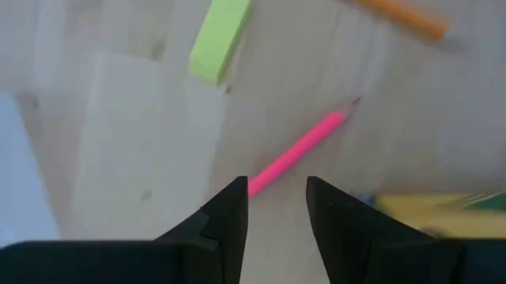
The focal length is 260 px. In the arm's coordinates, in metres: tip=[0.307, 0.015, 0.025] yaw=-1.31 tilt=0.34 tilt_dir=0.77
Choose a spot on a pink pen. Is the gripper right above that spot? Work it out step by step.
Pink pen: pixel (304, 146)
Going straight down, the gripper lands at: (284, 175)
Offset right in the picture ≈ 0.012 m
Offset up in the picture ≈ 0.017 m
Picture right, in the arm's axes = (cos(yaw), sin(yaw)) = (cos(-1.31), sin(-1.31)) = (0.258, -0.966)
Picture up, in the arm's axes = (-sin(yaw), cos(yaw)) = (0.966, 0.258)
Move = offset right × picture right + offset up × picture up = 0.012 × (0.258, -0.966) + 0.017 × (0.966, 0.258) = (0.020, -0.007) m
Target = tip + move = (0.307, 0.015) + (0.020, -0.007) = (0.327, 0.008) m
Length of the move = √(0.020² + (-0.007)²) = 0.021 m
Lined up (within 0.02 m)? 0.021 ≥ 0.02, so no
